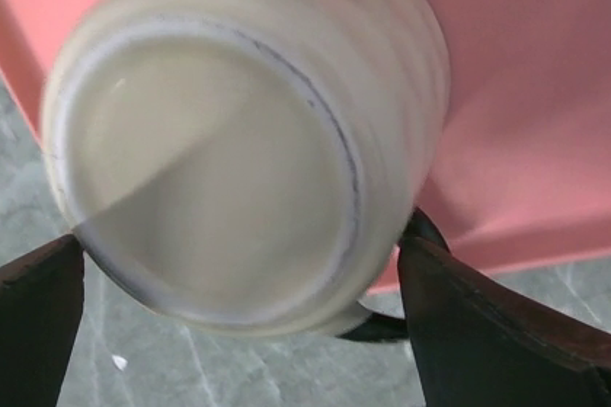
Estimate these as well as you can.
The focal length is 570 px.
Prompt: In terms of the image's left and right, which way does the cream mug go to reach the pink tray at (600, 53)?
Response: Right

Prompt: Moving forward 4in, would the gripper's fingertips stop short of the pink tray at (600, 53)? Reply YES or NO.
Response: NO

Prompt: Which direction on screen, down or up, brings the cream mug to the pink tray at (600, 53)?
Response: Up

